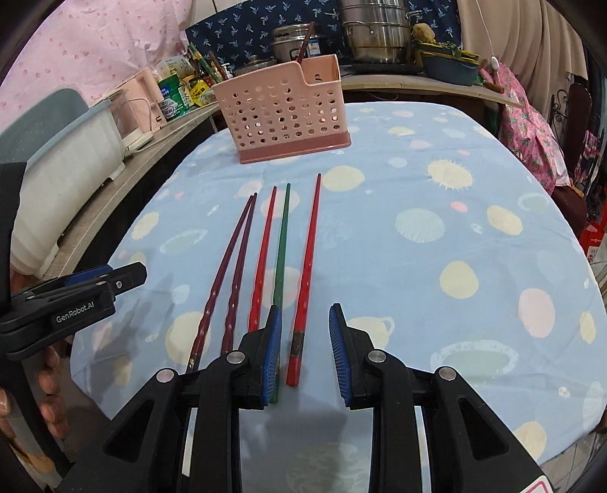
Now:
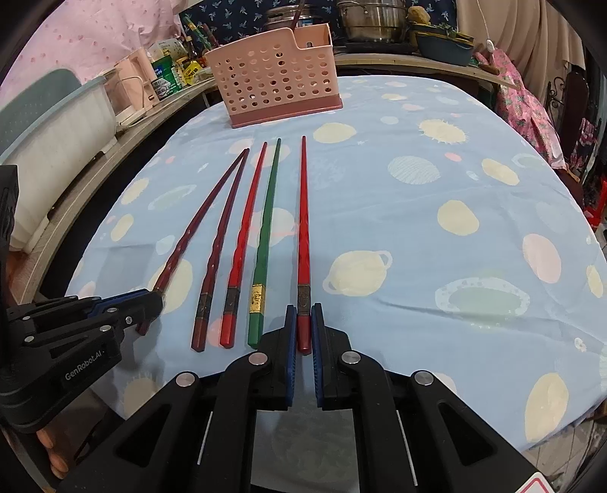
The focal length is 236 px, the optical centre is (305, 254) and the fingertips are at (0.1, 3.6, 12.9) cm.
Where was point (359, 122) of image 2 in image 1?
[368, 165]
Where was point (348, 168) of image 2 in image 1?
[356, 224]
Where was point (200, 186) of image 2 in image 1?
[211, 233]
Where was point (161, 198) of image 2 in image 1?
[172, 241]
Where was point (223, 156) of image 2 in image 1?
[233, 200]
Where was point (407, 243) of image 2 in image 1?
[409, 309]
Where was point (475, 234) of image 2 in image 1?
[474, 296]
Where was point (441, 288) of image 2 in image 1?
[436, 353]
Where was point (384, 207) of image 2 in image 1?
[389, 271]
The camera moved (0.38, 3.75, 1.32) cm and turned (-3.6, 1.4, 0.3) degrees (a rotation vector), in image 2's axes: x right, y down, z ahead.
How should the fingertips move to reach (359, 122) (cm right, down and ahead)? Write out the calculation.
Match in image 1: (368, 165)
Lens distortion: too large to triangulate
Depth ≈ 26.4 cm
Right of the camera ≈ 7.1 cm
Down from the camera ≈ -17.1 cm
From the fingertips = (right, down, depth) − fingertips = (7.1, -17.1, 26.4) − (0.1, 3.6, 12.9) = (7.0, -20.7, 13.5) cm
Between the fingers? no
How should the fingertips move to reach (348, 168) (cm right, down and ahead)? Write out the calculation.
Match in image 1: (356, 224)
Lens distortion: too large to triangulate
Depth ≈ 20.7 cm
Right of the camera ≈ 4.0 cm
Down from the camera ≈ -8.1 cm
From the fingertips = (right, down, depth) − fingertips = (4.0, -8.1, 20.7) − (0.1, 3.6, 12.9) = (3.9, -11.7, 7.8) cm
Between the fingers? no
